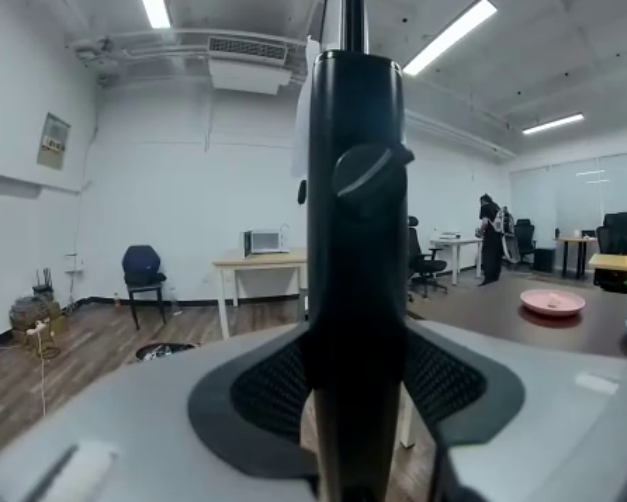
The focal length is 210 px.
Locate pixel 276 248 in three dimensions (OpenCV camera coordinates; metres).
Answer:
(-0.421, -0.028, 2.430)

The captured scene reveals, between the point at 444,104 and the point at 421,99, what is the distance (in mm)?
704

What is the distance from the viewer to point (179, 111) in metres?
2.387

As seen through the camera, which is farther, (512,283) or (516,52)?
(516,52)

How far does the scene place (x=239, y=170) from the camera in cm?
270.7

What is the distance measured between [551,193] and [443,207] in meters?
2.936

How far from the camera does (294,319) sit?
244.7cm

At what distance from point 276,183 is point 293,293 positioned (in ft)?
5.073

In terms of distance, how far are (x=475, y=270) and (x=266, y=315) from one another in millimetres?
4216

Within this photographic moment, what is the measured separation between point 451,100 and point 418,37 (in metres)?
2.104

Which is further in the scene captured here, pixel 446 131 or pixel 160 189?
pixel 446 131

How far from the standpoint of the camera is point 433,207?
3478 mm

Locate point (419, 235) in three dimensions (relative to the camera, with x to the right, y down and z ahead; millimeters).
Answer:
(1879, -244, 3460)

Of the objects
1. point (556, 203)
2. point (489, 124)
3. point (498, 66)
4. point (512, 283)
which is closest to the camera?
point (512, 283)

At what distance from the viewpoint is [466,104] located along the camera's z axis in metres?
3.127

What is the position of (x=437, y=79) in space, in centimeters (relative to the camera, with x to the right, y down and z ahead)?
(215.8, -312.1, 265.0)

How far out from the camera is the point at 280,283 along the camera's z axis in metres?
3.012

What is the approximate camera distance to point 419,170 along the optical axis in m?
3.306

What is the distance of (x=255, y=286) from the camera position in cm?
292.8

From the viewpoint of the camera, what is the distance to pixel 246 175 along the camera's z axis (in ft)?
8.974

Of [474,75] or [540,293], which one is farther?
[474,75]

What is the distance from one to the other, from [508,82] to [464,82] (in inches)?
35.96

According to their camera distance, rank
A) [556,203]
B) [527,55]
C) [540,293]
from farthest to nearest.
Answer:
[556,203] → [527,55] → [540,293]
